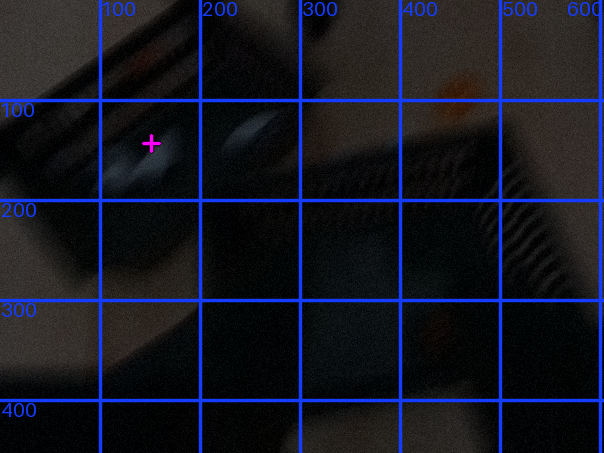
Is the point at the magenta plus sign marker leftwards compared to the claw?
yes
